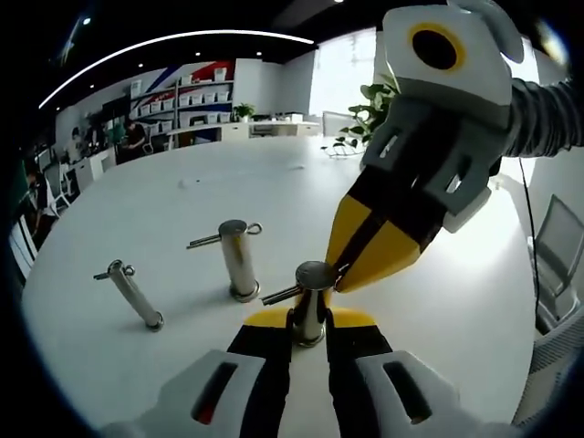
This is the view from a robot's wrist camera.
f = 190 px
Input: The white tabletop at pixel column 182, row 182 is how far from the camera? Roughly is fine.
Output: Approx. 35 cm
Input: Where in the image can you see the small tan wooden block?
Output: No small tan wooden block in this image
